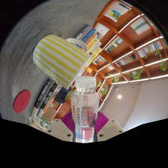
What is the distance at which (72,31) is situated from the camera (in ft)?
0.460

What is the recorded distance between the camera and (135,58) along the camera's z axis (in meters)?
1.075

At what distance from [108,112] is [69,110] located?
4.685 ft

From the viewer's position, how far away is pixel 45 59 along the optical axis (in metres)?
0.083

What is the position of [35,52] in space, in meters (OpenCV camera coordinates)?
(-0.084, -0.053, 0.079)

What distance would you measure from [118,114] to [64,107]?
1.873 m

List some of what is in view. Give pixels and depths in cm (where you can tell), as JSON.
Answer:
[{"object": "grey tabletop", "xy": [19, 71]}, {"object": "clear bottle", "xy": [83, 105]}, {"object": "yellow-and-white striped cup", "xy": [61, 56], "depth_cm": 8.2}]

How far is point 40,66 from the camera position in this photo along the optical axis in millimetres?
93

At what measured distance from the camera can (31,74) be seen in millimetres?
116

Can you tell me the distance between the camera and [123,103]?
5.752 feet

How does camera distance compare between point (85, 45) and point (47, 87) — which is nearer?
point (85, 45)

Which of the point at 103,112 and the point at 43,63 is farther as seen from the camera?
the point at 103,112

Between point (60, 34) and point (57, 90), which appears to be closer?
point (60, 34)

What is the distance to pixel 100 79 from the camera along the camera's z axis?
2643mm

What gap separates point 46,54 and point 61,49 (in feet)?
0.081

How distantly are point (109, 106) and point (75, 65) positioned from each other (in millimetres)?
2471

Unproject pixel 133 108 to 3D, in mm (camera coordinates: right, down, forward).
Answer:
(1336, 669, 1281)

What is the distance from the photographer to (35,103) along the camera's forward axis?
0.717 ft
